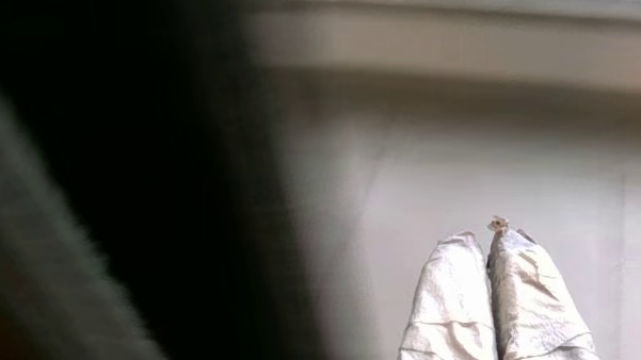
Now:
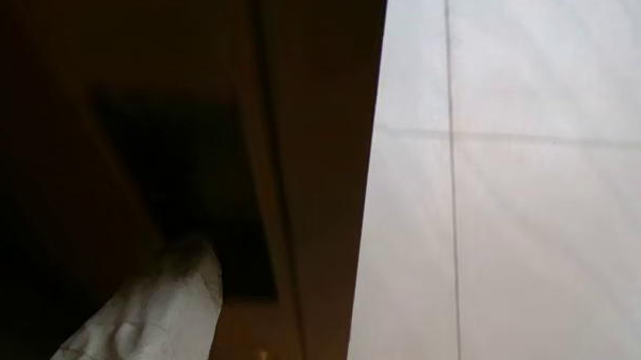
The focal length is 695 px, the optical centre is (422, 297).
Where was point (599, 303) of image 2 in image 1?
out of view
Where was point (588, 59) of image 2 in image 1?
out of view
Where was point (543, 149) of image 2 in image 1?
out of view
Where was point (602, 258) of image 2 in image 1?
out of view
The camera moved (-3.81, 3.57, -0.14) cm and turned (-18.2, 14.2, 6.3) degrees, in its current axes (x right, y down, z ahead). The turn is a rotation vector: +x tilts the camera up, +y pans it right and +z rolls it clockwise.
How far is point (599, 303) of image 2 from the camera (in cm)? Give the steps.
In image 1: out of view, so can't triangulate
Depth ≈ 128.3 cm
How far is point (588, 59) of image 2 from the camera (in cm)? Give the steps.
In image 1: out of view, so can't triangulate
Depth ≈ 143.9 cm
